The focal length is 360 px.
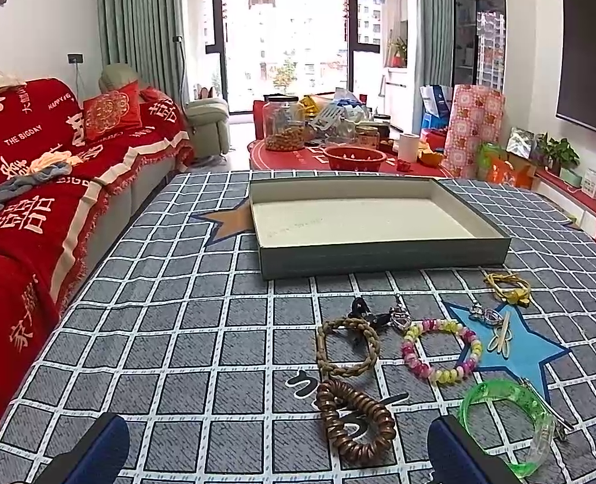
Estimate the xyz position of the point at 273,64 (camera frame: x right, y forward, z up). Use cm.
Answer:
(-29.3, 446.4, 245.6)

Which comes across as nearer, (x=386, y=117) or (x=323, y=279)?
(x=323, y=279)

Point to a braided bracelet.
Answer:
[346, 347]

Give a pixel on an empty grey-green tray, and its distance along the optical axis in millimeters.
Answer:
(383,258), 348 millimeters

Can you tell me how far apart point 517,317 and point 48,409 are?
1.353ft

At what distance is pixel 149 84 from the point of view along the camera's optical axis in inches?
119.73

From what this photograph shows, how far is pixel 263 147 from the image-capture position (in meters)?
1.41

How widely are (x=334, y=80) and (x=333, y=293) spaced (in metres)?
4.92

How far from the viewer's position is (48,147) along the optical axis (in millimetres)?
1534

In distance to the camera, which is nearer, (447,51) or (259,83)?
(447,51)

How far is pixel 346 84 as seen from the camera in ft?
15.26

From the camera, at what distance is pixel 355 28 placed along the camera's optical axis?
428.7 cm

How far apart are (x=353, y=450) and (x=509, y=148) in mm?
2981

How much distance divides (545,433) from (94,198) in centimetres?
131.3

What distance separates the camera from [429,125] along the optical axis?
3.16 meters

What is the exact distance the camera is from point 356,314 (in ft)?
0.89

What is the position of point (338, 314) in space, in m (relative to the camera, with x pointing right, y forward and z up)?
(0.034, 0.295, -0.060)

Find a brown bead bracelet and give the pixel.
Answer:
[357, 424]

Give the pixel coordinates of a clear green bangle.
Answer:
[507, 420]

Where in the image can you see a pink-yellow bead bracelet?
(442,350)

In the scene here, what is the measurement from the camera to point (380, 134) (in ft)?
4.74

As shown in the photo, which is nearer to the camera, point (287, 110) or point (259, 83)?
point (287, 110)

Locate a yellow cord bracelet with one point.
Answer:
(508, 287)
